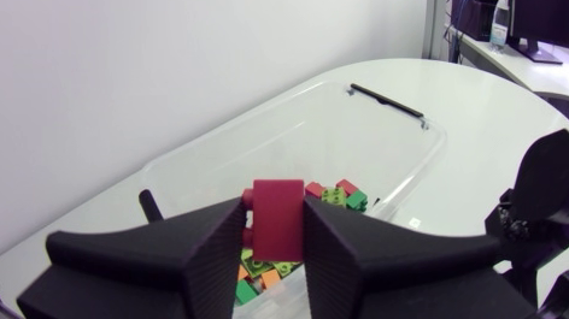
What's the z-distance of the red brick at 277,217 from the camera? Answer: approx. 0.10 metres
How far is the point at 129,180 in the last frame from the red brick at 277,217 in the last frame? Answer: approx. 0.51 metres
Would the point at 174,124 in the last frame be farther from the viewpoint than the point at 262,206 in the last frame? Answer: yep
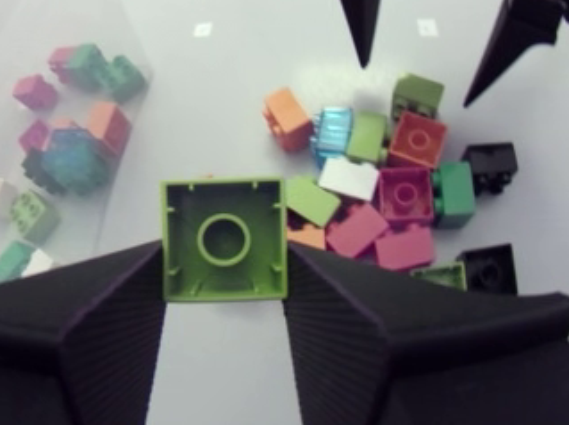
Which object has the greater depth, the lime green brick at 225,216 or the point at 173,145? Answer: the point at 173,145
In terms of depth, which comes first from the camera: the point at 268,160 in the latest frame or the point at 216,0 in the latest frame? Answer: the point at 268,160 in the latest frame
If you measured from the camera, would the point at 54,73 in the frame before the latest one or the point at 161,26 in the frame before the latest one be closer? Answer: the point at 54,73 in the frame before the latest one
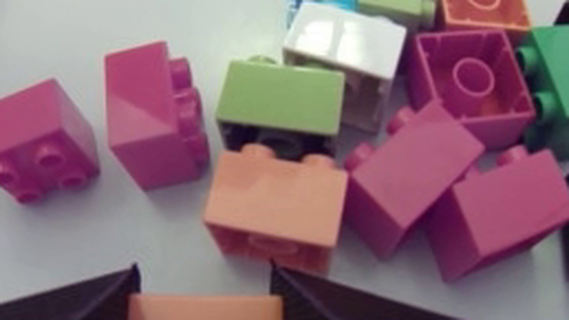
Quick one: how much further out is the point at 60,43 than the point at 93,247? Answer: approx. 0.04 metres
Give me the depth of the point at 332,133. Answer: approx. 0.12 metres
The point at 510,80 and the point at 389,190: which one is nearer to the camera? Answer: the point at 389,190
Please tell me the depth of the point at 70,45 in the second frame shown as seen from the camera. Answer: approx. 0.20 metres
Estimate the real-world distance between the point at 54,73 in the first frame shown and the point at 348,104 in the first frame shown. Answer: approx. 0.48 metres
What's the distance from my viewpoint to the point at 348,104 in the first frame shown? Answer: approx. 0.34 metres
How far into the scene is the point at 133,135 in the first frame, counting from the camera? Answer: approx. 0.49 metres
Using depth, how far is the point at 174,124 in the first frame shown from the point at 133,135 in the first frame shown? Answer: approx. 0.10 metres
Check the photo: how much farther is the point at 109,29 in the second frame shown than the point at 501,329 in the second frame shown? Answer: approx. 0.19 metres
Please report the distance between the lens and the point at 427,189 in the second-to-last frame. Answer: approx. 0.23 metres
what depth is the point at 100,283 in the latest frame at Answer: approx. 0.08 metres
